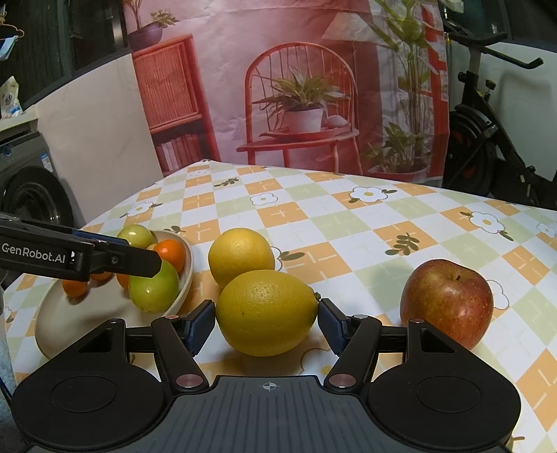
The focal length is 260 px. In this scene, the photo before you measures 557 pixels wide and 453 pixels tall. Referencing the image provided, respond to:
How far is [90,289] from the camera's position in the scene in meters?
0.255

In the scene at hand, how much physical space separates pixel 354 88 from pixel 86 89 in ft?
3.815

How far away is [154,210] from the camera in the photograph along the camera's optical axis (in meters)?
0.424

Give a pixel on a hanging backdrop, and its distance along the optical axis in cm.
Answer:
(278, 87), 75.6 cm

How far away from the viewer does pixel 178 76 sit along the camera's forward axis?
670mm

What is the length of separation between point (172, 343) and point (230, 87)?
0.850 metres

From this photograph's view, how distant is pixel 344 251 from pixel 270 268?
90 millimetres

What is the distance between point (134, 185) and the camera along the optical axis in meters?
1.117

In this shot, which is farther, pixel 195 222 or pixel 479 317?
pixel 195 222

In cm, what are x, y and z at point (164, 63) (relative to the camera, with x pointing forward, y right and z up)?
(63.5, -32.6, 57.3)

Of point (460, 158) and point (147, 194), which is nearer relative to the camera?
point (147, 194)

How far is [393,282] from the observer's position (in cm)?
20.7

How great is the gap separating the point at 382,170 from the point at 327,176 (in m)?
0.700

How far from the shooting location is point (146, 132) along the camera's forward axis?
3.279ft

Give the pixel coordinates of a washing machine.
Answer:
(27, 188)

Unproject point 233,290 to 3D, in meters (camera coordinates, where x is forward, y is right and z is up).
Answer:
(0.131, -0.017, -0.024)

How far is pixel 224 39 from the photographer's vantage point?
63.2 centimetres

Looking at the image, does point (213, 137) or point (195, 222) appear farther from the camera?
point (213, 137)

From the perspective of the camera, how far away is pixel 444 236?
24.4 centimetres
